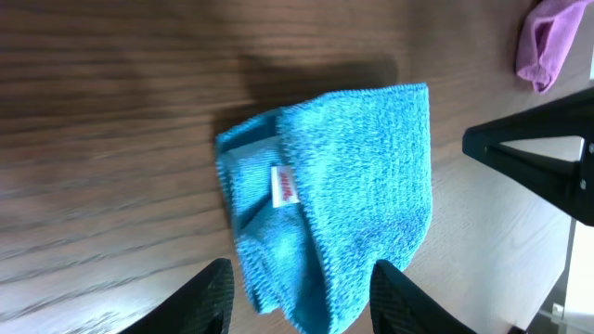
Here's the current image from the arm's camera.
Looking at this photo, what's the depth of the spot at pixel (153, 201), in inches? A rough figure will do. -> 6 inches
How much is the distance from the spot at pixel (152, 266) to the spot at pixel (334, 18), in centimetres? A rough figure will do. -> 18 centimetres
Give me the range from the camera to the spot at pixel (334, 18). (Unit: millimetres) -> 199 millimetres
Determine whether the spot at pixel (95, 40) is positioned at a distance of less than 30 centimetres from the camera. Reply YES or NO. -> YES
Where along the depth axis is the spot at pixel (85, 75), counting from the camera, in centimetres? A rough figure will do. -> 12 centimetres
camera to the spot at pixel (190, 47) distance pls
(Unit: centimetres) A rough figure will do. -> 15 centimetres
